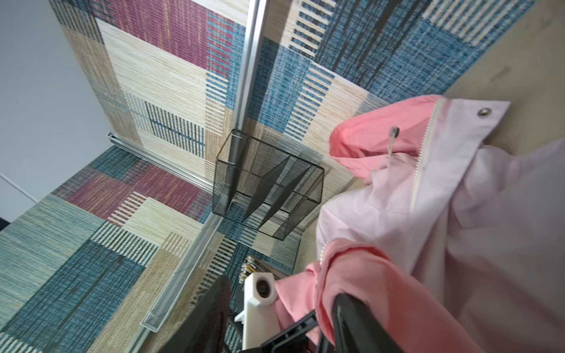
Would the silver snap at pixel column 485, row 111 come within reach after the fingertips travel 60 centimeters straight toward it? Yes.
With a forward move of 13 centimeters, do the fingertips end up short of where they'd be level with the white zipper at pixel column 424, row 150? Yes.
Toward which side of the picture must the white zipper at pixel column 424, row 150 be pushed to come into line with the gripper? Left.
